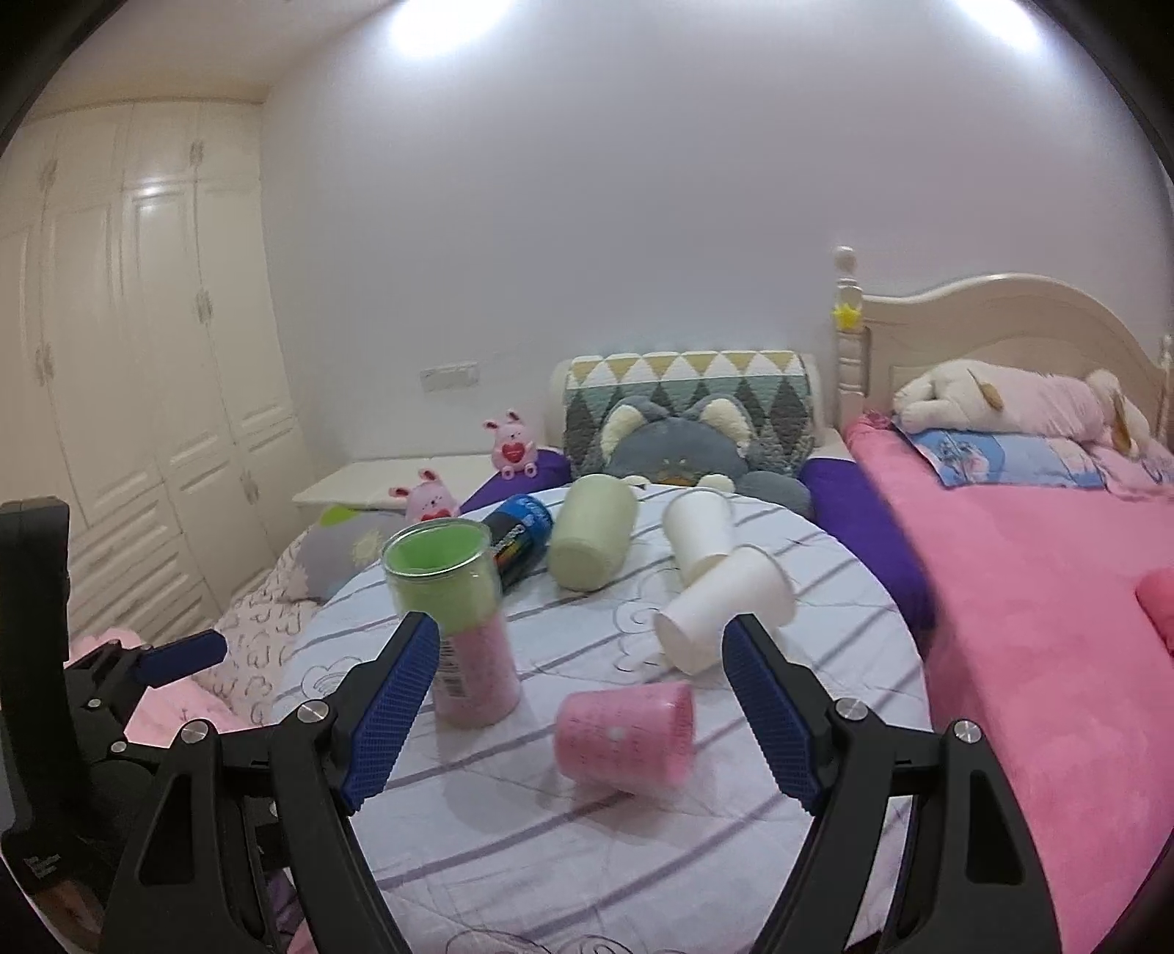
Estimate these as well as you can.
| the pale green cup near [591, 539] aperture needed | 0.07m |
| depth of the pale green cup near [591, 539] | 0.39m |
